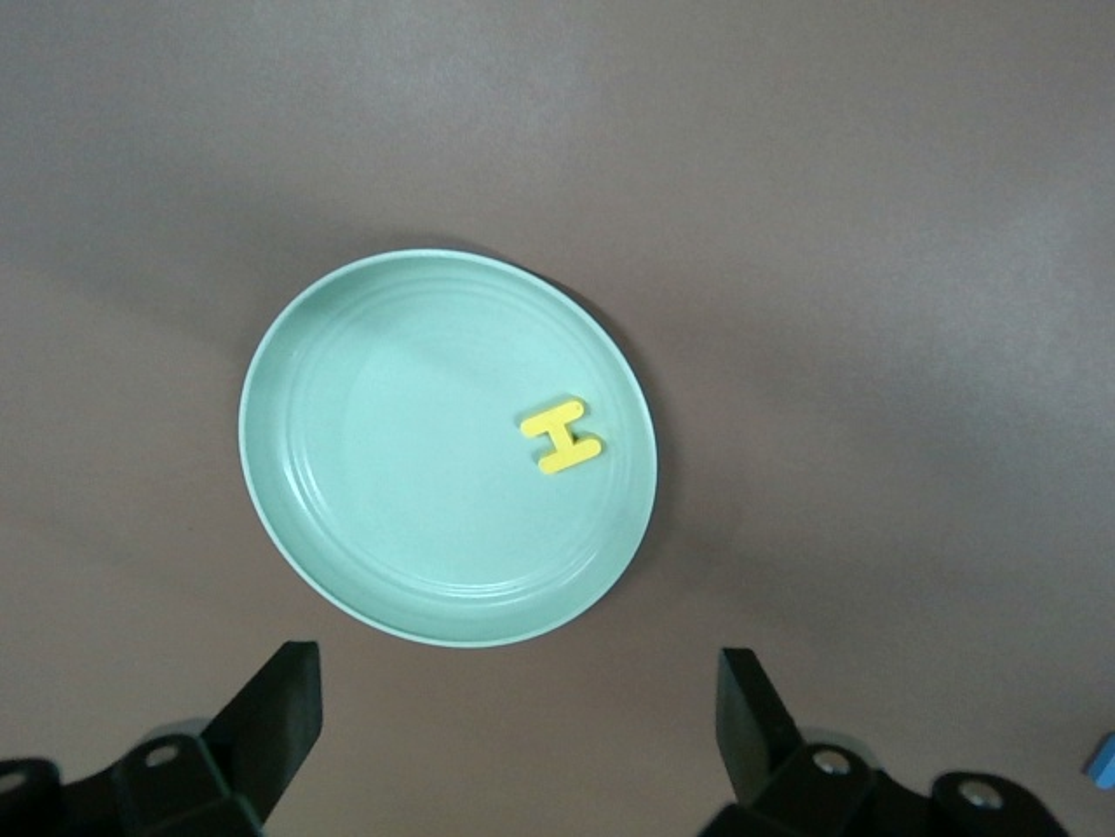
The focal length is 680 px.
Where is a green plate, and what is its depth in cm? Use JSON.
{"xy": [401, 487], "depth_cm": 34.7}
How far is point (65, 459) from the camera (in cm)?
36.8
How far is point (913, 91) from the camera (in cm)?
27.0
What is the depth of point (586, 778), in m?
0.402
